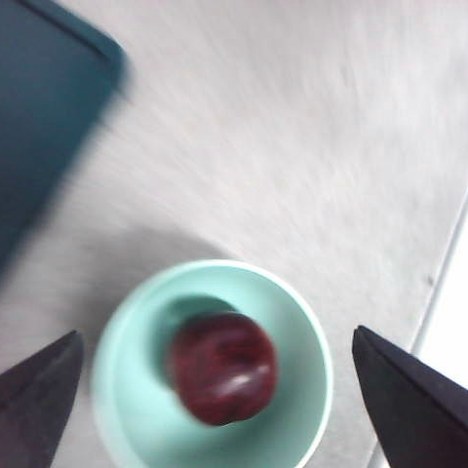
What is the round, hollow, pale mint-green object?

A bowl

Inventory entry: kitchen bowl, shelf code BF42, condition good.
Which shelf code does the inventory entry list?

The shelf code listed is BF42.

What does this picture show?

A dark red, plum-like fruit sits in a pale mint-green bowl on a light grey surface, with gripper fingers at the edges and part of a dark teal object in the upper left corner.

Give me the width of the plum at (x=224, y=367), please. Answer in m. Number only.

0.056

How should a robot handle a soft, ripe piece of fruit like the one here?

Grip it gently to avoid bruising

